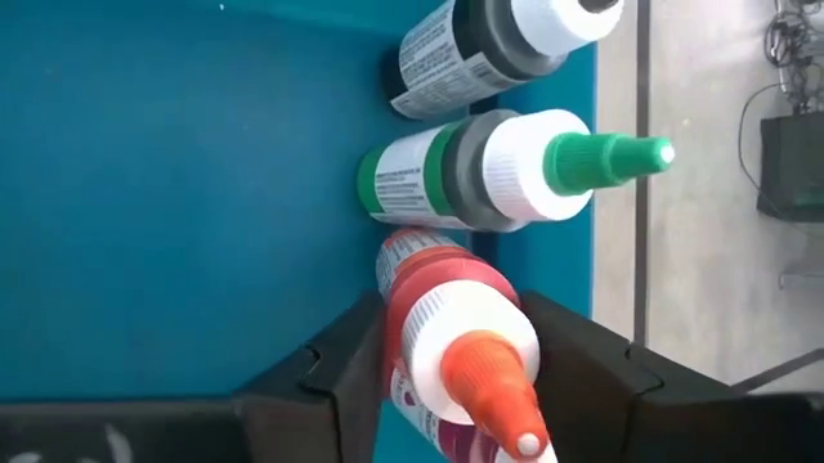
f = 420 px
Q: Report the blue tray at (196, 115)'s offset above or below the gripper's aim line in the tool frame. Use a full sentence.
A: Measured in the wrist cam image, the blue tray's vertical distance from the end effector's aim line is 1.7 inches up.
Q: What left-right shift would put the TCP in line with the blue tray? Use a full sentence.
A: The left/right displacement of the blue tray relative to the tool tip is 3.5 inches left.
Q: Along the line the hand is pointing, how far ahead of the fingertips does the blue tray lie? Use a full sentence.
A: Along the gripper's pointing direction, the blue tray lies ahead of the fingertips by 2.3 inches.
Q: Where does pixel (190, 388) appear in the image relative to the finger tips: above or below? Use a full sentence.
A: Pixel (190, 388) appears below the finger tips in the image.
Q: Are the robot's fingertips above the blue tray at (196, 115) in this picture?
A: No.
